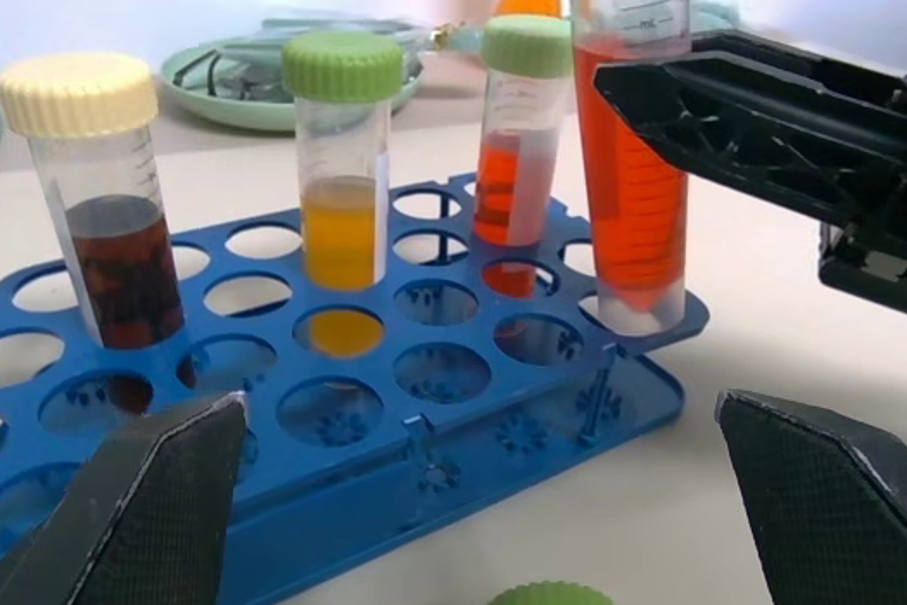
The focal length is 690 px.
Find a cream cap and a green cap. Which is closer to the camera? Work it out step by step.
Cream cap: pixel (64, 94), depth ≈ 15.7 cm
Green cap: pixel (329, 66), depth ≈ 18.5 cm
Comparison: 15.7 < 18.5
Answer: cream cap
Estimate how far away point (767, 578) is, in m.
0.09
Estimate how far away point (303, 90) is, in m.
0.19
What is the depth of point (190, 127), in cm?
47.1
